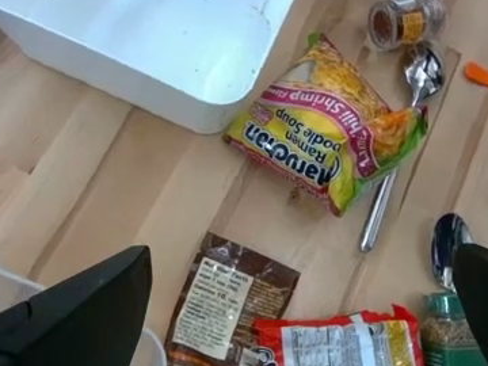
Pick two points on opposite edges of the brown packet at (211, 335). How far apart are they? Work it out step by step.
Real span ~ 6.1 cm
Edges: (172, 318), (254, 354)
Apparent span = sqrt((254 - 172)**2 + (354 - 318)**2) = 90 px
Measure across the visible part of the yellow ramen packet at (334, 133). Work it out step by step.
Real span ~ 10.6 cm
Edges: (271, 86), (386, 171)
Apparent span = sqrt((386 - 271)**2 + (171 - 86)**2) = 143 px
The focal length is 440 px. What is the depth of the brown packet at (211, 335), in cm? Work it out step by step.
Distance = focal length * real span / apparent span = 440 * 6.1 / 90 = 29.8 cm
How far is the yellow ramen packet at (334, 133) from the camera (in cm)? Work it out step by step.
Distance = focal length * real span / apparent span = 440 * 10.6 / 143 = 32.6 cm
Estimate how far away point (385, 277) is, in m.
0.346
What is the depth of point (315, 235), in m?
0.344
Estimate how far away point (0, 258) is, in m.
0.300
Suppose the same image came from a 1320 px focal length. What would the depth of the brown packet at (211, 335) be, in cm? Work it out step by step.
Distance = focal length * real span / apparent span = 1320 * 6.1 / 90 = 89.5 cm
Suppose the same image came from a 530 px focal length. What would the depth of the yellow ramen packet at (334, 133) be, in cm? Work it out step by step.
Distance = focal length * real span / apparent span = 530 * 10.6 / 143 = 39.3 cm
